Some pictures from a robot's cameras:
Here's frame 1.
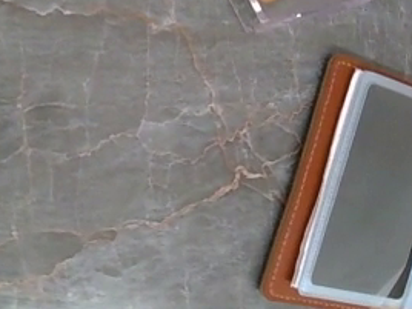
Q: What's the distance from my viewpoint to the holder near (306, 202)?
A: 0.253 metres
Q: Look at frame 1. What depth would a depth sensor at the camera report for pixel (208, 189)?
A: 0.238 metres
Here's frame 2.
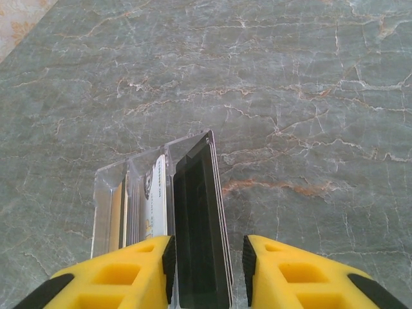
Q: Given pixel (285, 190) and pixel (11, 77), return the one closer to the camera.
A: Pixel (285, 190)
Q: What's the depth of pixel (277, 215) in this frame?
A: 0.186 metres
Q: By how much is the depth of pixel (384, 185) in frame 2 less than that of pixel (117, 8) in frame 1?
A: 0.034 metres
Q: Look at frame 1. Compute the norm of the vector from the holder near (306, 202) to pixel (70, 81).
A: 0.109 metres
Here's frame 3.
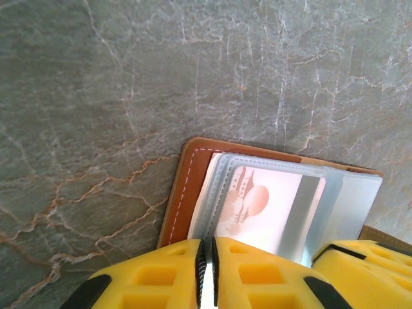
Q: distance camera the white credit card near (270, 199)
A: 0.102 metres
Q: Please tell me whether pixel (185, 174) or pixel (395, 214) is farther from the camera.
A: Pixel (395, 214)
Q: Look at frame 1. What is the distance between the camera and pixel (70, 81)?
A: 0.205 metres
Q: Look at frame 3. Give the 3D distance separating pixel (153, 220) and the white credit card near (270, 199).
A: 0.047 metres
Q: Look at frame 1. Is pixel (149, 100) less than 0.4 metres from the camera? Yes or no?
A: Yes
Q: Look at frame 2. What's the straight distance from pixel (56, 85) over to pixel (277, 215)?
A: 0.328 metres
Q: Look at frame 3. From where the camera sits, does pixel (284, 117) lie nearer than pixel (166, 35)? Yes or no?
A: No
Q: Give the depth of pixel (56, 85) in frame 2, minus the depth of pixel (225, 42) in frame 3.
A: 0.263 metres
